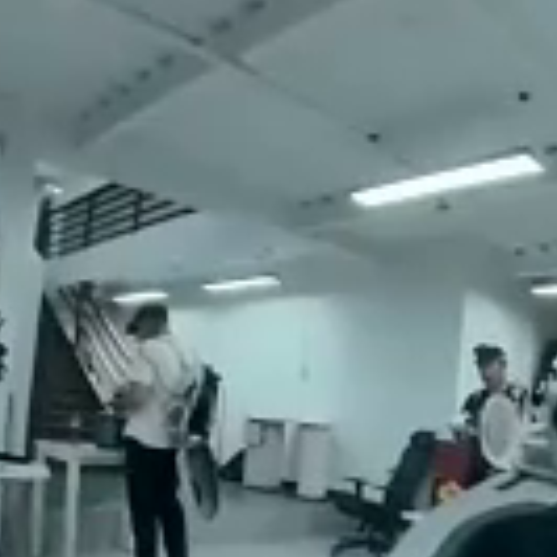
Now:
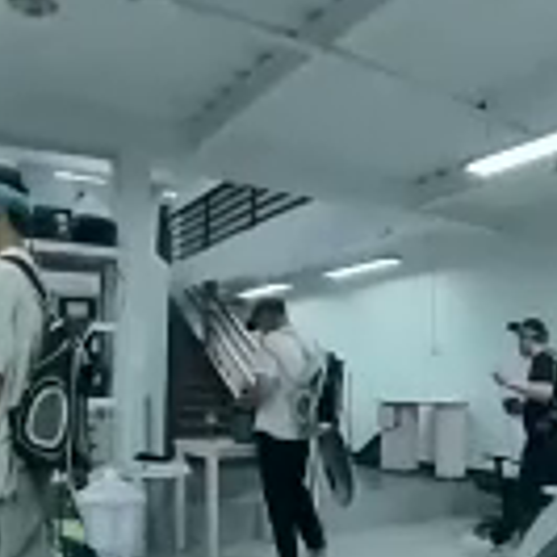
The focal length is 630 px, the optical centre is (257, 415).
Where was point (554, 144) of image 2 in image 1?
[439, 183]
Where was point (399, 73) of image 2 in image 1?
[298, 95]
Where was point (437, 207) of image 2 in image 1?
[319, 231]
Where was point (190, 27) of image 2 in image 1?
[96, 21]
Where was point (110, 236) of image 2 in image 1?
out of view
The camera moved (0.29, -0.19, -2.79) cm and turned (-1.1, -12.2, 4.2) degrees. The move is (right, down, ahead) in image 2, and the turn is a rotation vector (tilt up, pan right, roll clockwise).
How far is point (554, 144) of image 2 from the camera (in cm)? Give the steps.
In image 1: (439, 183)
Lens distortion: too large to triangulate
Estimated depth ≈ 323.9 cm
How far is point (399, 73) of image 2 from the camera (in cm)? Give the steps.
In image 1: (298, 95)
Lens distortion: too large to triangulate
Estimated depth ≈ 329.5 cm
